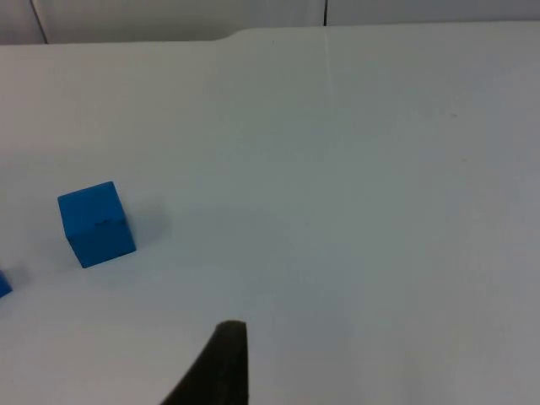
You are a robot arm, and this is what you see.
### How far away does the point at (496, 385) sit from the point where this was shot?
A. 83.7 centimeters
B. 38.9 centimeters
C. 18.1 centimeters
B.

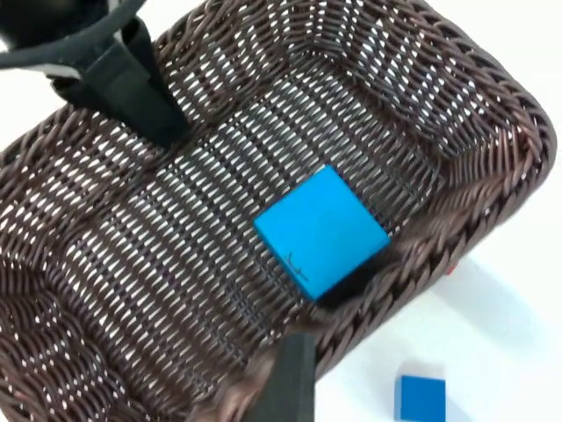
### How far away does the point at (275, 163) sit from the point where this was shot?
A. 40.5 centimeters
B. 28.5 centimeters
A.

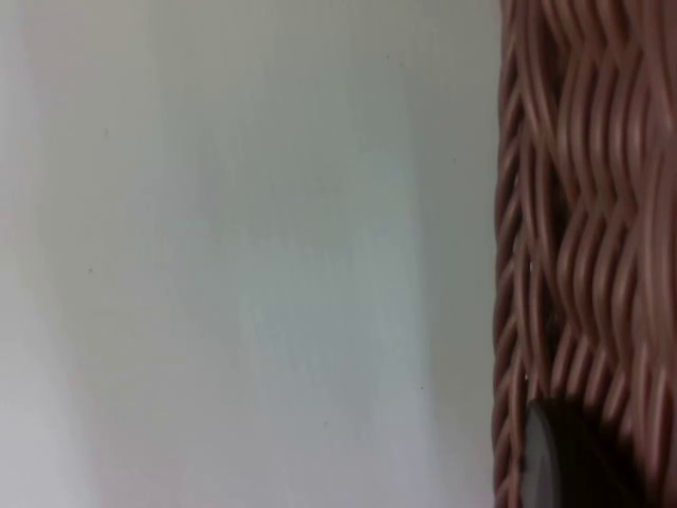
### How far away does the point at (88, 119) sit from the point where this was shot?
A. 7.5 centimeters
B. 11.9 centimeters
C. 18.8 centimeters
C.

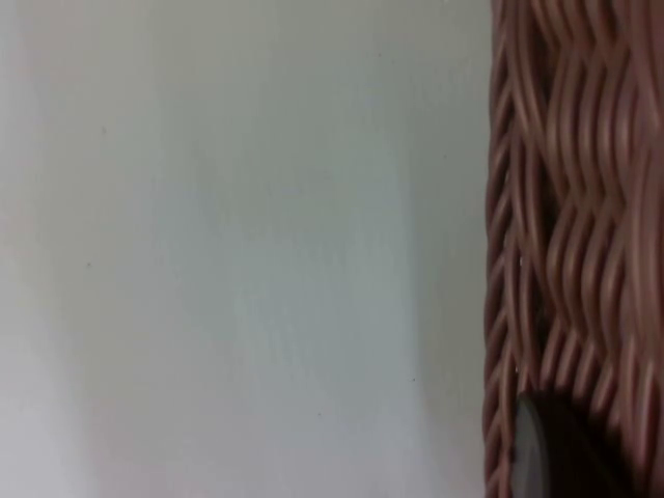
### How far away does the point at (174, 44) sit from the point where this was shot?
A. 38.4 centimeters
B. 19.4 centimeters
B.

